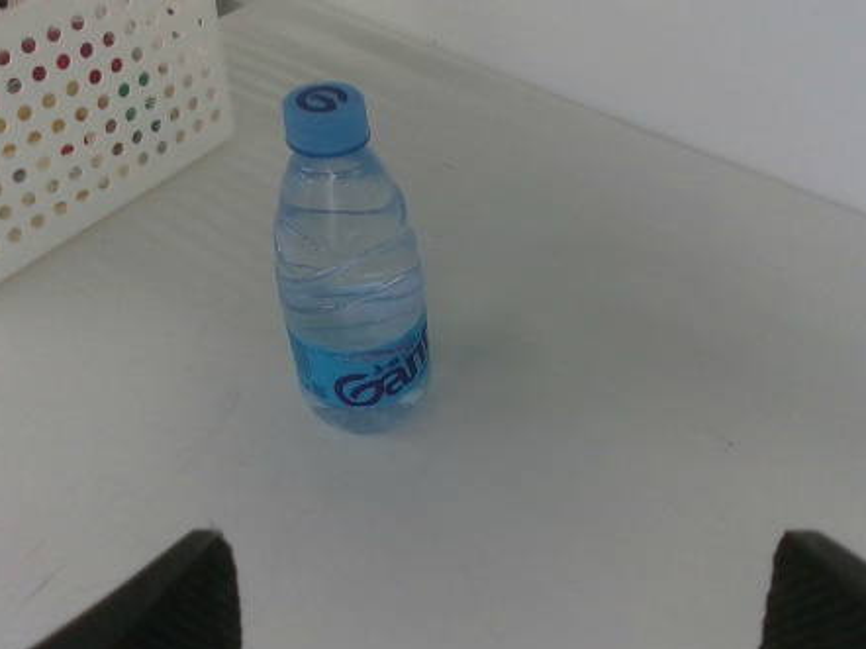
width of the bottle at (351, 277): 0.06m
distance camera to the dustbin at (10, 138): 0.47m
